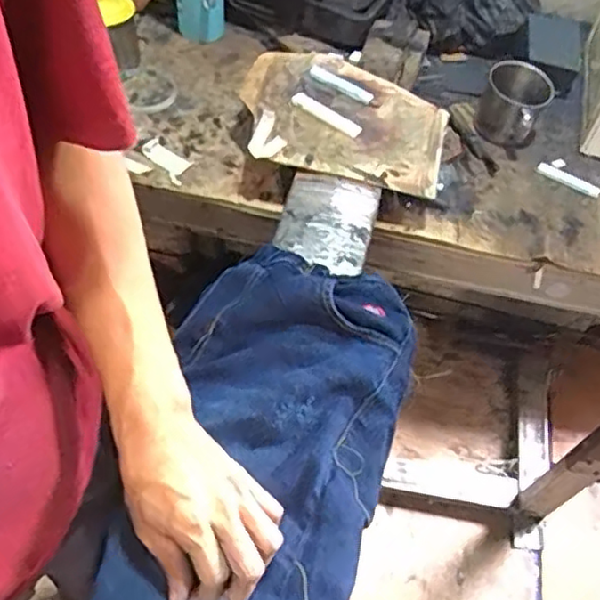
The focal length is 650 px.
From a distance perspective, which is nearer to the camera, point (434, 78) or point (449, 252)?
point (449, 252)

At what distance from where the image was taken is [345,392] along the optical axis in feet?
1.815

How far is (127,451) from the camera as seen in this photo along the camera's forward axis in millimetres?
465

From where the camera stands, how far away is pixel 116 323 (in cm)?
46.5

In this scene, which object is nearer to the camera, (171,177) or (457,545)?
(171,177)

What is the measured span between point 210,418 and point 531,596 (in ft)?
3.603

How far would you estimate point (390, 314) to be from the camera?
0.598 meters

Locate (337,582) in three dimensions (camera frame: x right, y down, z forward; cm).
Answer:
(2.9, 21.5, 47.6)

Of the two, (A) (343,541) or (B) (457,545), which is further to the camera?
(B) (457,545)

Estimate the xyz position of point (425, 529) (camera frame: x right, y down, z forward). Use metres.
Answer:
(0.279, 0.513, 1.401)

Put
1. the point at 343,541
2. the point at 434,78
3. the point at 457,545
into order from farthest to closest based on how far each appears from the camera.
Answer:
the point at 457,545 > the point at 434,78 > the point at 343,541

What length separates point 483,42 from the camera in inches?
35.90

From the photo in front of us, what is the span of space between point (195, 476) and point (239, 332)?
0.160m

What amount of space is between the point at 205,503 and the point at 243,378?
139mm

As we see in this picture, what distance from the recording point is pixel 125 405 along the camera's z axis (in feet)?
1.547

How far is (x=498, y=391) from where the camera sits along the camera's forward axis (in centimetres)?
154.5

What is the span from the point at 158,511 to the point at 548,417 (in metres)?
1.249

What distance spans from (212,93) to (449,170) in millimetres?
322

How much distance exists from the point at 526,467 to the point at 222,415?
3.592 feet

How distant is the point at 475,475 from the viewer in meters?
1.425

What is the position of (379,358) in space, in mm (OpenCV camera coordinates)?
(71, 52, 570)

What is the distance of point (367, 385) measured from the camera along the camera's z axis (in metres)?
0.557

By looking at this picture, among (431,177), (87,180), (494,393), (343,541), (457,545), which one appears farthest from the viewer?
(494,393)
